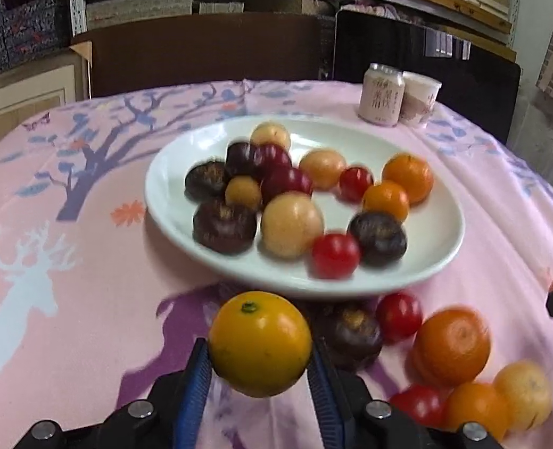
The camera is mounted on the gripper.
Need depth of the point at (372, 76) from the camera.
It's 44.7 cm away.
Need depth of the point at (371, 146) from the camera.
It's 33.7 cm away.
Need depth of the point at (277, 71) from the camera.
It's 111.3 cm away.
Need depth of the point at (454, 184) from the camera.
It's 34.6 cm away.
